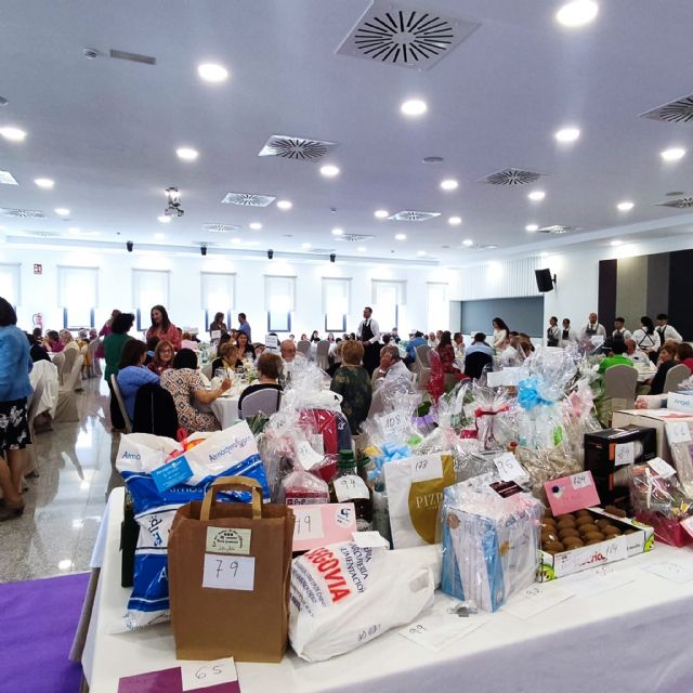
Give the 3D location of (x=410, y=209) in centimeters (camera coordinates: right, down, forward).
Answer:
(107, -228, 919)

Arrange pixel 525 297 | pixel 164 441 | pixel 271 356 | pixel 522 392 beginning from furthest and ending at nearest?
pixel 525 297, pixel 271 356, pixel 522 392, pixel 164 441

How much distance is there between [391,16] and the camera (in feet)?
10.3

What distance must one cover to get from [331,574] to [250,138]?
521cm

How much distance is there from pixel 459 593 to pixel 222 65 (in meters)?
3.86

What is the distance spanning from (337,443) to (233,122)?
409 centimetres

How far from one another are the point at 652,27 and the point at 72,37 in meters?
3.62

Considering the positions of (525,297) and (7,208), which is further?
(525,297)

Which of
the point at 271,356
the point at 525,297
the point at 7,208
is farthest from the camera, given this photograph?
the point at 525,297

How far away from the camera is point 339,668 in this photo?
3.26ft

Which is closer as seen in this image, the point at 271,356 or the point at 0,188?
the point at 271,356

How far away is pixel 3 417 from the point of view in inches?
141

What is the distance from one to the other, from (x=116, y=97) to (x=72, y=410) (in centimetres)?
395

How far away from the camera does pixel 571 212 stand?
9367 millimetres

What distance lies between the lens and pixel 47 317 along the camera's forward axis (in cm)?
1452

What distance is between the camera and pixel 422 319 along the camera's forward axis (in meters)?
18.4

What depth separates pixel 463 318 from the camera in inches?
725

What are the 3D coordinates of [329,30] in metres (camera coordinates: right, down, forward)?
(-0.10, -1.94, 3.38)

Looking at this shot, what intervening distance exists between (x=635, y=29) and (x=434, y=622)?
3707 millimetres

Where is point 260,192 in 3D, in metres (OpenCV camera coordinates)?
(-1.25, -2.25, 8.03)

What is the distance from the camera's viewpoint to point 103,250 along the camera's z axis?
1476cm

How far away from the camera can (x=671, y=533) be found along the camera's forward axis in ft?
4.92

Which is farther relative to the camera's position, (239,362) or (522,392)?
(239,362)
